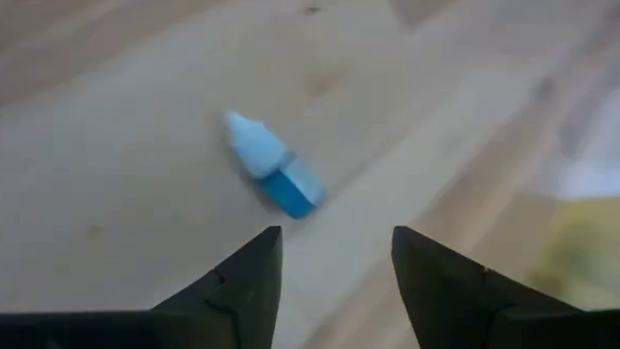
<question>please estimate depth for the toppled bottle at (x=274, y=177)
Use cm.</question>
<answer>13.5 centimeters.</answer>
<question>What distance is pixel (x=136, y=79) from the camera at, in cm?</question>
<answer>12.0 centimeters.</answer>
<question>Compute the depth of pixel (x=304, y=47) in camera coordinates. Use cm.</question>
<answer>15.7 centimeters.</answer>
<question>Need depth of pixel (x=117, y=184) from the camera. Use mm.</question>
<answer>117 millimeters.</answer>
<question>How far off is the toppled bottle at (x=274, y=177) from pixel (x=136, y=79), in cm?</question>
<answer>6.1 centimeters.</answer>
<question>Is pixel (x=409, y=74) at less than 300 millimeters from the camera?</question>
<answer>Yes.</answer>
